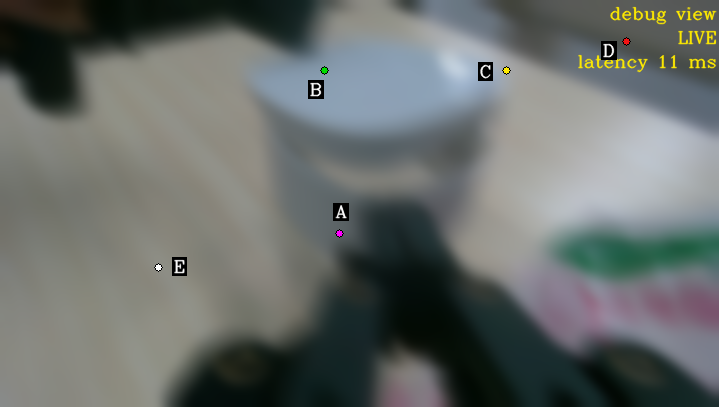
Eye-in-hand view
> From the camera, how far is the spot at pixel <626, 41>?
1.366 metres
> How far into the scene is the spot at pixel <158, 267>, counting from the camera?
0.210 metres
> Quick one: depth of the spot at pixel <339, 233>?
0.119 metres
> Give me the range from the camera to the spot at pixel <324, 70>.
0.147 metres
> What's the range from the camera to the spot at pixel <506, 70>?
0.428 metres
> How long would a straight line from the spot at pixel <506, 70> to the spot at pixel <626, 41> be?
1.330 metres
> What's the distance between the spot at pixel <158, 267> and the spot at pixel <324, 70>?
0.149 metres
